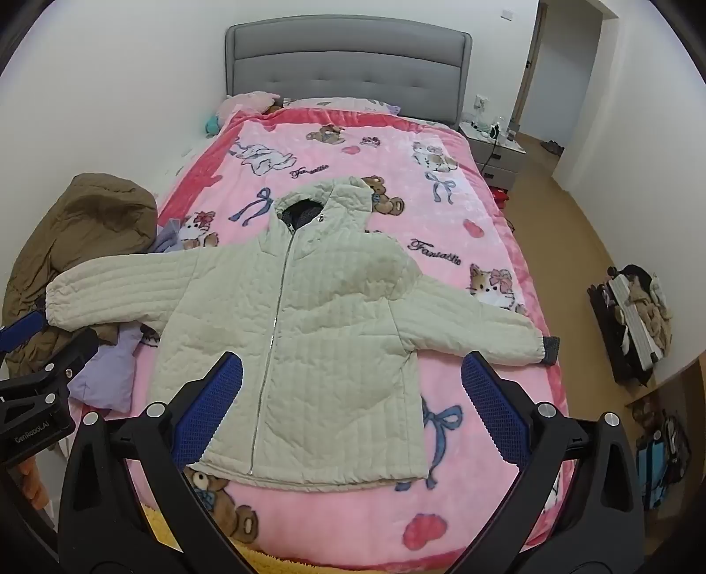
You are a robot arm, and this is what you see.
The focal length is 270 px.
What is the depth value of the surface at (284, 327) (centimeters)? Round it. -> 52 centimeters.
how far away is the surface at (532, 91) from the camera in this shot
(Unit: centimeters) Round it. -> 226 centimeters.
is the surface at (411, 132) closer than 88 centimeters to the camera
Write 1 for yes and 0 for no. -> 0
Which has the larger distance to the camera, the surface at (506, 236) or the surface at (343, 370)? -> The surface at (506, 236).
What's the distance to the surface at (297, 466) from the camera position (centimeters)? Round it. -> 37 centimeters.
I'm checking: the surface at (261, 497) further than 20 centimeters from the camera? Write 1 for yes and 0 for no. -> 1
Can you measure the surface at (411, 132) to the surface at (284, 327) (centimeters)? Round it. -> 116 centimeters.
